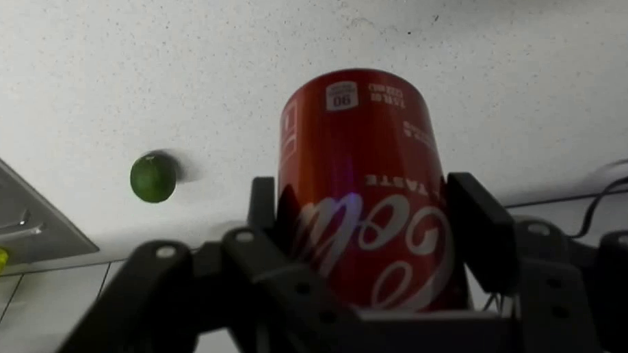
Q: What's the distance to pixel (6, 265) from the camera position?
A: 0.890 m
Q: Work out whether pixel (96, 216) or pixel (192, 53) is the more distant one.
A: Pixel (96, 216)
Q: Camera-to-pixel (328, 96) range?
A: 0.165 m
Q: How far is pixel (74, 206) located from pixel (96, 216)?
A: 0.037 m
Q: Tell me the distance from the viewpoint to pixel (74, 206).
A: 0.742 m
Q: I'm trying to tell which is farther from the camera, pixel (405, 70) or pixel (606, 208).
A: Pixel (606, 208)
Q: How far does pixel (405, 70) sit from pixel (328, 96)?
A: 0.378 m
